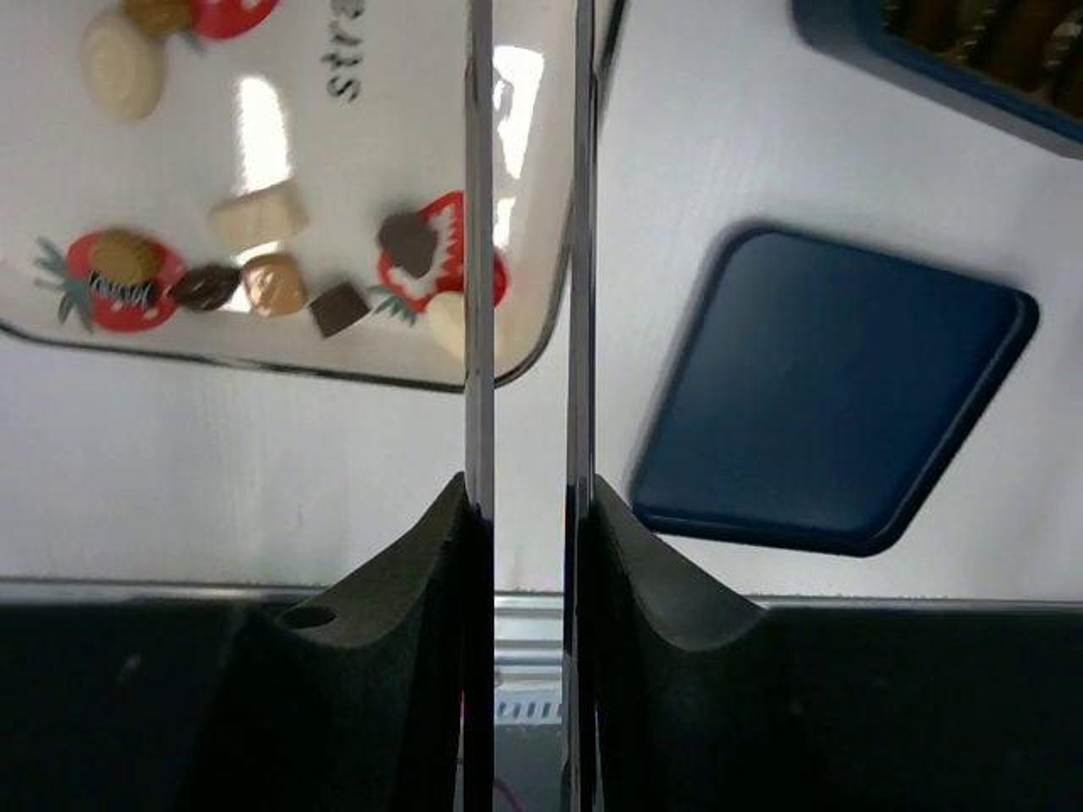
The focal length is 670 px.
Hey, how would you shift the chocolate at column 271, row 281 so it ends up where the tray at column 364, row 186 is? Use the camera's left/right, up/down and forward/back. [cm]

4.3 to the right / 4.0 up / 0.6 back

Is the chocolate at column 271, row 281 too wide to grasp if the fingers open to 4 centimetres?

No

